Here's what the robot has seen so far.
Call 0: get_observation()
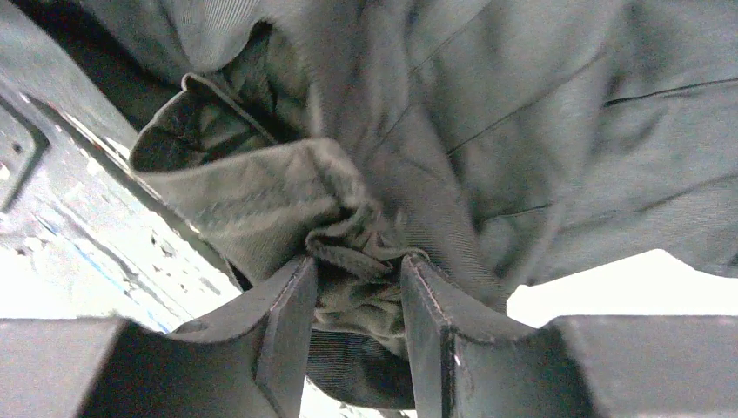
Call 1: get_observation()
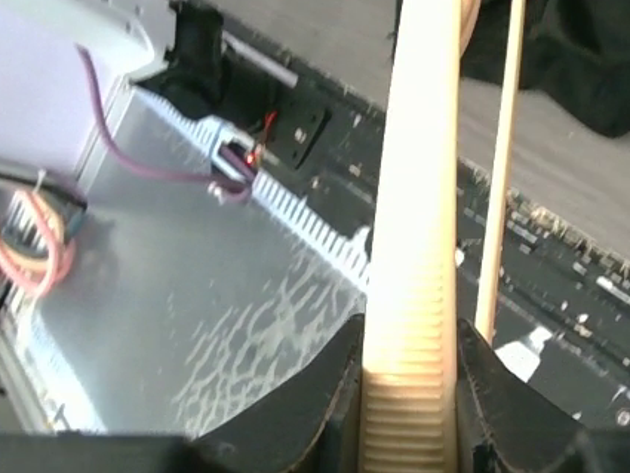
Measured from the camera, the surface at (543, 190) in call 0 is 6.8 inches away.
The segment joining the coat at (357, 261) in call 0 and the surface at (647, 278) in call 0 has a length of 6.3 inches.
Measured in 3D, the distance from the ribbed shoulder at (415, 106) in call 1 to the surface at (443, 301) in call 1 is 1.5 inches.
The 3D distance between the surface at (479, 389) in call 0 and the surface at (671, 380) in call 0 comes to 1.1 inches.
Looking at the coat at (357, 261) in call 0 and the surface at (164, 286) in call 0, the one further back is the surface at (164, 286) in call 0.
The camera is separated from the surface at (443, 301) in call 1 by 4.1 inches.
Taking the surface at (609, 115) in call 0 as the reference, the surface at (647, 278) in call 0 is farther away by 1.1 inches.
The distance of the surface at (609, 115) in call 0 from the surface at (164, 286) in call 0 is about 10.6 inches.
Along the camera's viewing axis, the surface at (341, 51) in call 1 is 25.1 inches out.
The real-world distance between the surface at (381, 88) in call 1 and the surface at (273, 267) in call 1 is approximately 8.0 inches.
